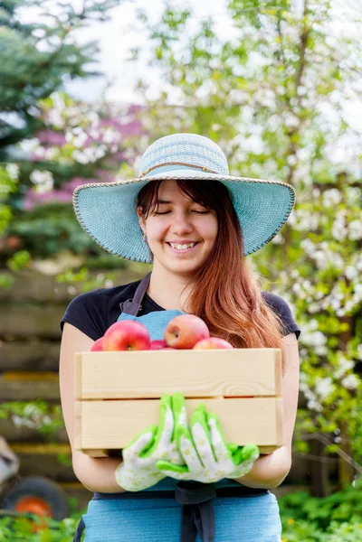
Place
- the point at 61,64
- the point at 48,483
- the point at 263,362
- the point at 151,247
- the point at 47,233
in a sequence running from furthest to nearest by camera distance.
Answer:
the point at 47,233 > the point at 61,64 > the point at 48,483 > the point at 151,247 > the point at 263,362

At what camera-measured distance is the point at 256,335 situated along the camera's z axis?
1.89 m

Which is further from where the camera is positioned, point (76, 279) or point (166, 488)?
point (76, 279)

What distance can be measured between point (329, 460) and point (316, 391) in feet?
2.09

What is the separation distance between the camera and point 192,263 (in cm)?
199

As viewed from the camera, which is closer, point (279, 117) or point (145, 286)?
point (145, 286)

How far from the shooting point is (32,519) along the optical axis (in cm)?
429

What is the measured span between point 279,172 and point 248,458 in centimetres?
321

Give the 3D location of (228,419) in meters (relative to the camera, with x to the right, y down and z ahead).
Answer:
(0.09, 0.29, 1.53)

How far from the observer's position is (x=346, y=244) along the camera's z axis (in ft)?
14.5

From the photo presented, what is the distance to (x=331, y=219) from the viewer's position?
4398 mm

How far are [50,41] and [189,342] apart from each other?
13.4 ft

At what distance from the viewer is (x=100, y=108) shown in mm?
6125

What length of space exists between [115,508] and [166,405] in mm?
450

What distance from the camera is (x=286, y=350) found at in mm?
1970

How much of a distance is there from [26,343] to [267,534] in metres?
3.89

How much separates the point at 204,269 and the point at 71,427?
0.53 meters

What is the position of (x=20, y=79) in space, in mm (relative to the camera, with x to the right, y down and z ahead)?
(-1140, -1365, 5496)

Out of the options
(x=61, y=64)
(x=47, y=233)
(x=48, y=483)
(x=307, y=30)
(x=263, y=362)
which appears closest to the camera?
(x=263, y=362)

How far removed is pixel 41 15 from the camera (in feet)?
16.4

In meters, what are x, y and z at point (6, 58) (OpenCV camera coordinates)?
(-1.18, -1.45, 5.27)

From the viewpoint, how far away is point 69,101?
4.67 meters

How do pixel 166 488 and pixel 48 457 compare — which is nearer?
pixel 166 488
